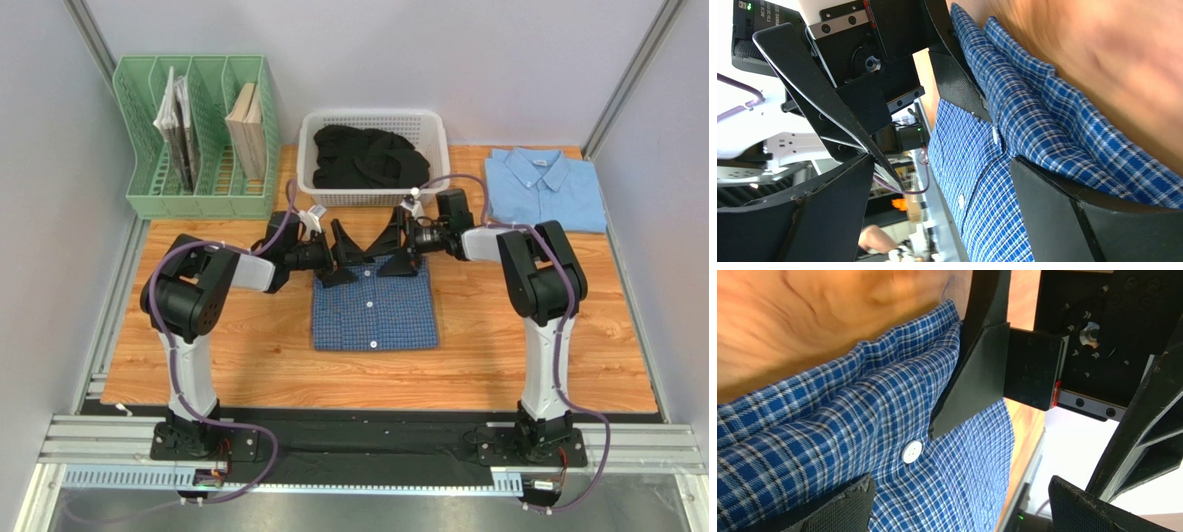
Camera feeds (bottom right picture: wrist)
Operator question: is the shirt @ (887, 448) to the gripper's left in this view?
yes

